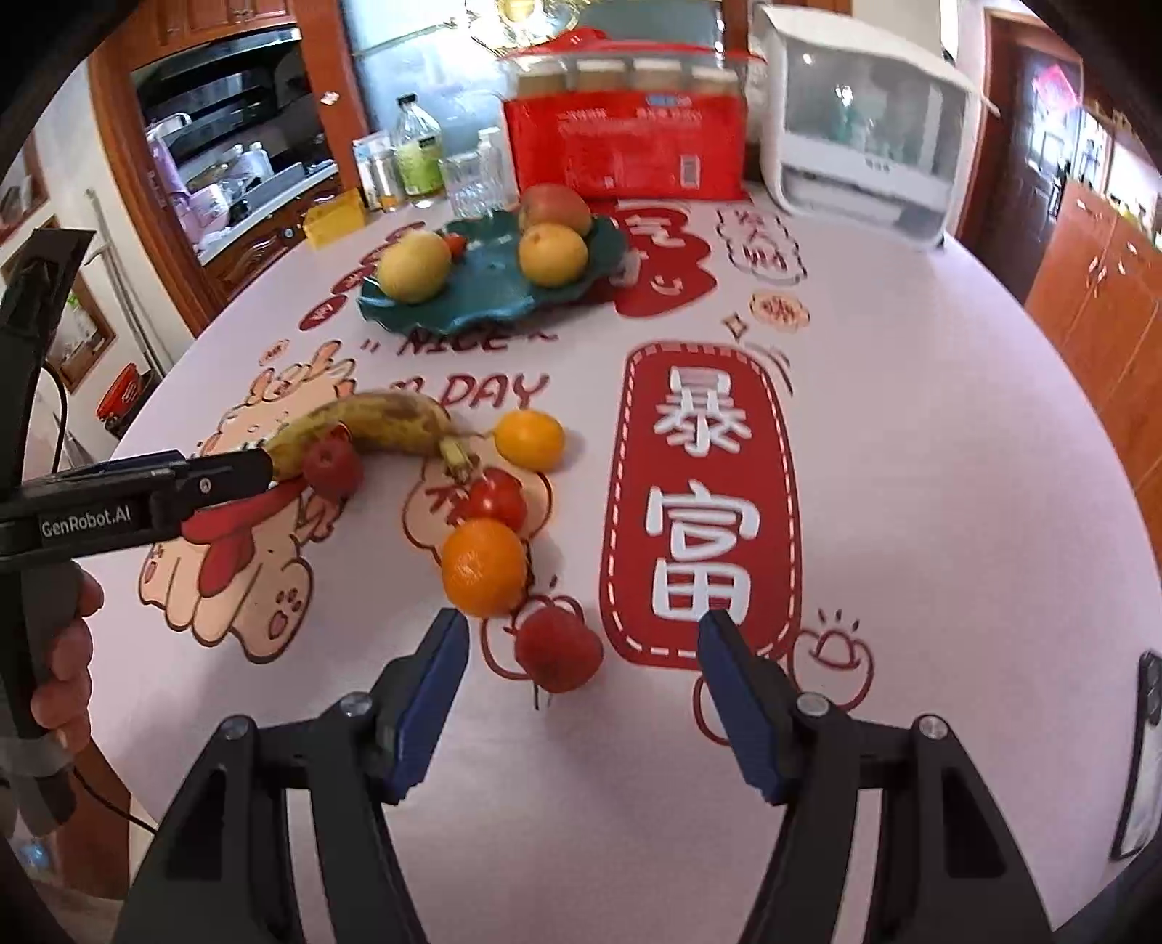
If you scatter-plot the objects' pixel coordinates on matplotlib's default y-up axes without inverting them, which of the banana or the bright red fruit located at [558, 650] is plotted higher?
A) the banana B) the bright red fruit
Answer:
B
Which way should the camera turn, right or left, for the banana to leave the frame before whatever is at the centre of the current view does?
A) right B) left
Answer:
A
Scanning this photo from top to bottom, which of the banana or the bright red fruit located at [558, 650] do you reach last?
A) the banana B) the bright red fruit
Answer:
B
Moving at the same steady speed straight from the camera, which could the gripper reach last, the banana or the bright red fruit located at [558, 650]?
A) the bright red fruit B) the banana
Answer:
B
